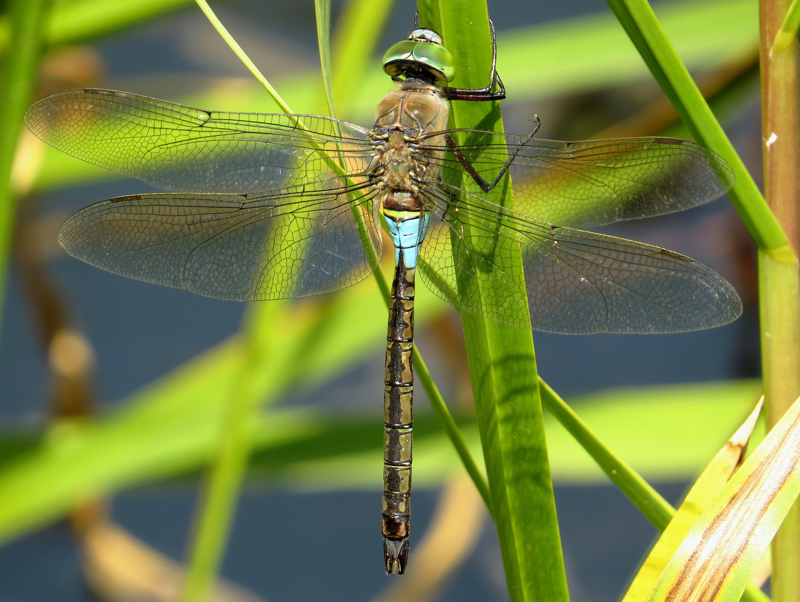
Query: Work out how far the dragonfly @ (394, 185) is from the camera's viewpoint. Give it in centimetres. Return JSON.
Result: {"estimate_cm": 12.4}
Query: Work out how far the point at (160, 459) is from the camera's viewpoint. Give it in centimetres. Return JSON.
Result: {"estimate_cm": 16.2}
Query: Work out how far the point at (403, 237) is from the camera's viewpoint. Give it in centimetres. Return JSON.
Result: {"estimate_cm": 12.5}
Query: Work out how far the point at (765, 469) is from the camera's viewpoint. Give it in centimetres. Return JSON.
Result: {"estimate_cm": 8.9}
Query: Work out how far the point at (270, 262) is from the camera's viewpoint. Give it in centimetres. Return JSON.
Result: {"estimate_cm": 12.8}
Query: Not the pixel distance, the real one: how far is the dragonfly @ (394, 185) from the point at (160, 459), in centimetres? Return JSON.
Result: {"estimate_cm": 7.1}
